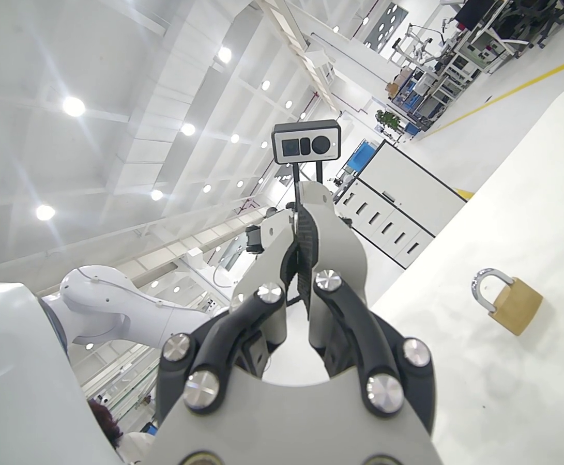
> Using depth, how far is point (x=419, y=9) from point (x=419, y=55)?
About 1.18 m.
> Determine the additional camera distance of point (x=198, y=4) over the padlock at (x=513, y=301).
About 2.35 m.
> From where this photo was taken, how far away is point (x=555, y=174)?
About 0.29 m.
